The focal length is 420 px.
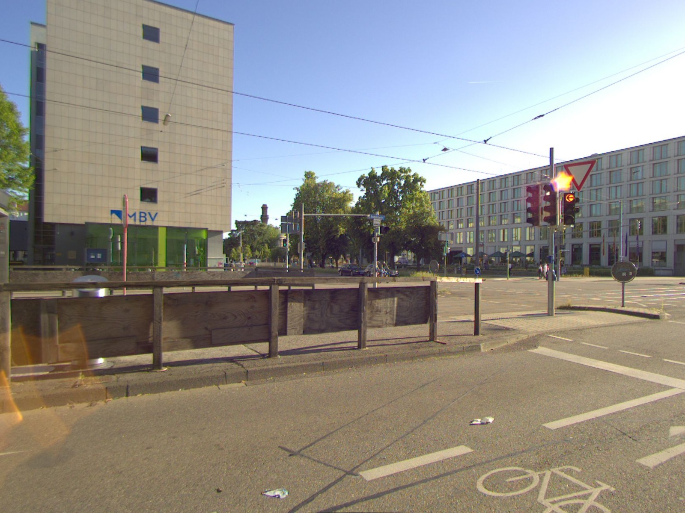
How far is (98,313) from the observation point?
4913mm

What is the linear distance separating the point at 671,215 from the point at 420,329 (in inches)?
3299

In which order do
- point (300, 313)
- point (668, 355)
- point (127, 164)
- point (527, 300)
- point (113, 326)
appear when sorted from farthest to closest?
point (127, 164) → point (527, 300) → point (668, 355) → point (300, 313) → point (113, 326)

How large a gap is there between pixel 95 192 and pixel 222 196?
9.98 metres

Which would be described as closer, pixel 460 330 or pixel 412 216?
pixel 460 330

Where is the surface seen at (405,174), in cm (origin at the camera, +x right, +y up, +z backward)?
(1025, 1277, -6779)

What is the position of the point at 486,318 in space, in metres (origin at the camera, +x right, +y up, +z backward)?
(3.50, -1.44, -10.01)

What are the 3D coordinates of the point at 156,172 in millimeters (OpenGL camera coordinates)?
(-15807, 6924, -36801)

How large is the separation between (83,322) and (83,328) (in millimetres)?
75

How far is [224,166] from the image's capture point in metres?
39.4

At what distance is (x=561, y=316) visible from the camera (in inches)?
414

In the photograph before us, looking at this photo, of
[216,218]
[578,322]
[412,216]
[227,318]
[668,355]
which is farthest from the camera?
[412,216]

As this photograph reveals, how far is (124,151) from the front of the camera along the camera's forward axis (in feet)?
117

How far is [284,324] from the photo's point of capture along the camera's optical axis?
19.4 ft

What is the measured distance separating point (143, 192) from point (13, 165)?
14.1 m

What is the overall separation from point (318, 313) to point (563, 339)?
4868 mm

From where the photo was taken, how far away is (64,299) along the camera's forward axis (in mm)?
4719

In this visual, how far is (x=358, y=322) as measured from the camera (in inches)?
253

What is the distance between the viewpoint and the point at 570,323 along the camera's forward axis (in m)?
9.37

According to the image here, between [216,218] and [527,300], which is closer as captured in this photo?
[527,300]

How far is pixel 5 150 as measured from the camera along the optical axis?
27.1m

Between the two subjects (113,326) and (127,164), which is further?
(127,164)

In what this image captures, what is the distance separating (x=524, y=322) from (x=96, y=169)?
35.7m
